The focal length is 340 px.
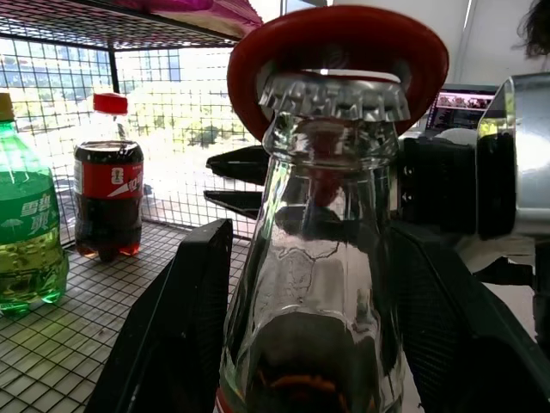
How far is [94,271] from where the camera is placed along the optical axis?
310 millimetres

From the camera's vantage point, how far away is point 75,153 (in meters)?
0.297

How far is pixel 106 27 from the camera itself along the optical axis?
25.4cm

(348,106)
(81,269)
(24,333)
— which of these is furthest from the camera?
(81,269)

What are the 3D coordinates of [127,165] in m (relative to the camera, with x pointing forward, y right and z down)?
(0.307, -0.131, -0.039)

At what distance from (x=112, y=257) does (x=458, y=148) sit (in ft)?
1.024

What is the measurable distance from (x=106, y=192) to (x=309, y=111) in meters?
0.280

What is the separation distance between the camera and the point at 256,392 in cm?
7.7

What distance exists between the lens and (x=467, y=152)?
0.114 meters

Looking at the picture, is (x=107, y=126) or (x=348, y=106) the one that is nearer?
(x=348, y=106)

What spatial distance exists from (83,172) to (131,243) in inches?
3.16

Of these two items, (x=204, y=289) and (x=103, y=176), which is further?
(x=103, y=176)

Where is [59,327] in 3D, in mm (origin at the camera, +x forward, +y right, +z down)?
(240, -150, 83)

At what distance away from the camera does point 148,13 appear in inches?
8.05

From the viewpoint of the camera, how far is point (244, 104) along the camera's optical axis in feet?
0.262

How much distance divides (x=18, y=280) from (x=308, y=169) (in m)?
0.256

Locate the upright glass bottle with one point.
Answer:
[322, 259]

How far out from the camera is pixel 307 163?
75 millimetres
